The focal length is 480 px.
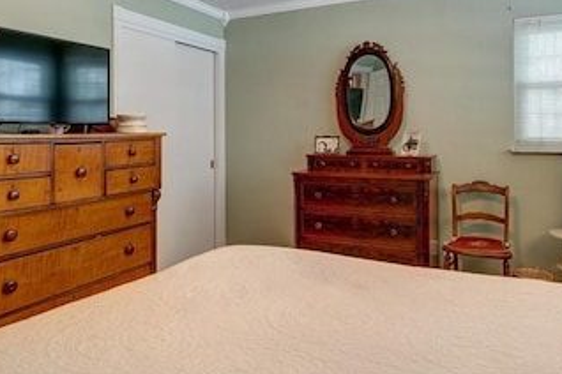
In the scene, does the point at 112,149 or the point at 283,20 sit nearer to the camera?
the point at 112,149

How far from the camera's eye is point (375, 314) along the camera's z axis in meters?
1.44

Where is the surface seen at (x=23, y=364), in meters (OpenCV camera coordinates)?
(-0.58, 0.39, 1.12)

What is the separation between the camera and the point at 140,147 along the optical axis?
2856 millimetres

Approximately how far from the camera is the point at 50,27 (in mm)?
2842

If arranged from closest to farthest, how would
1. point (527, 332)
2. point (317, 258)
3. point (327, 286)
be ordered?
1. point (527, 332)
2. point (327, 286)
3. point (317, 258)

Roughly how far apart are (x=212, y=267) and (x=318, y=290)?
44 centimetres

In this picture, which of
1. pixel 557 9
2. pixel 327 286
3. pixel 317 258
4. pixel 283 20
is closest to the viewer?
pixel 327 286

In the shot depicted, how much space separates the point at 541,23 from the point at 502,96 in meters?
0.56

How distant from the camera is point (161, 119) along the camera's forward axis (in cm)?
379

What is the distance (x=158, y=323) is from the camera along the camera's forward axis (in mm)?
1361

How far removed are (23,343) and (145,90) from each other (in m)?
2.66

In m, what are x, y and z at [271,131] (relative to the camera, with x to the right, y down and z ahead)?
(-0.09, -0.53, 4.31)

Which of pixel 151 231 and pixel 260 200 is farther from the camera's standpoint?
pixel 260 200

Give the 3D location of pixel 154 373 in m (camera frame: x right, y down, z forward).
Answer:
(-0.28, 0.40, 1.09)

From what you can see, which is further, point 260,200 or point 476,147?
point 260,200

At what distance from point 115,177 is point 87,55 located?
72 cm

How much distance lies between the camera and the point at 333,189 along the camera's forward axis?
3589mm

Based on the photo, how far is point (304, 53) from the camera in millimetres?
4081

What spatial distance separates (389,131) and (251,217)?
153 cm

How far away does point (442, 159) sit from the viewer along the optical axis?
3.68 m

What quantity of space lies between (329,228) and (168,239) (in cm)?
134

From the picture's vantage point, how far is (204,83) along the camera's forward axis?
429 cm
